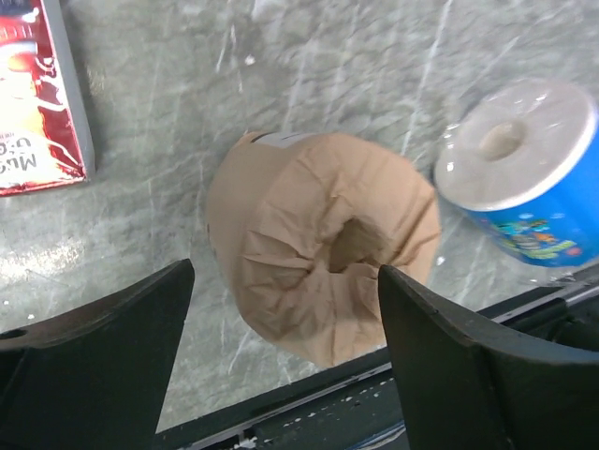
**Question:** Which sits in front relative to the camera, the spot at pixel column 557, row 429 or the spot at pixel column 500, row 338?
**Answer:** the spot at pixel column 557, row 429

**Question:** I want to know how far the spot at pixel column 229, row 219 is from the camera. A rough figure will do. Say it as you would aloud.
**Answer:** six inches

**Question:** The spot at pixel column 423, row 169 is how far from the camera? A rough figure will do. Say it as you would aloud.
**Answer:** twelve inches

